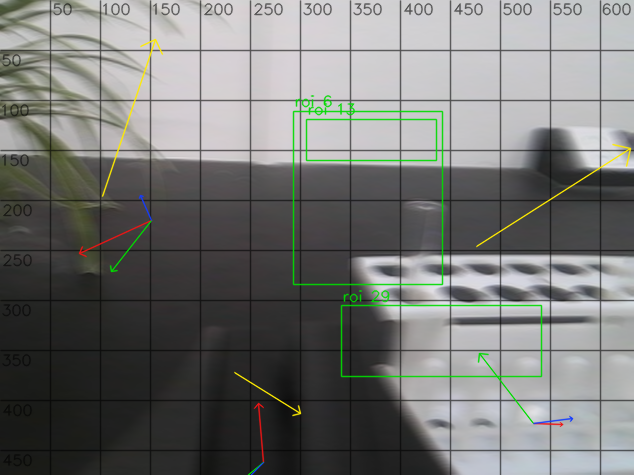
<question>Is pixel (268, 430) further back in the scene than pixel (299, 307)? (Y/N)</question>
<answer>N</answer>
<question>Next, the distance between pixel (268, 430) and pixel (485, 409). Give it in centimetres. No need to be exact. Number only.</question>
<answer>34</answer>
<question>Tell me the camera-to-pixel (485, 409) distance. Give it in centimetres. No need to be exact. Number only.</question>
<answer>40</answer>
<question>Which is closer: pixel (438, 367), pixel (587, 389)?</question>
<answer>pixel (438, 367)</answer>
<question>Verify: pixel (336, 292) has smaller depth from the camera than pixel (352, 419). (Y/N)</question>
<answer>N</answer>
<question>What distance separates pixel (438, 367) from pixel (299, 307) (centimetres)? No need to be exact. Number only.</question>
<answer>20</answer>
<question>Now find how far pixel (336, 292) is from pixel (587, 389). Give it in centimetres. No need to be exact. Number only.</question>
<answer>22</answer>
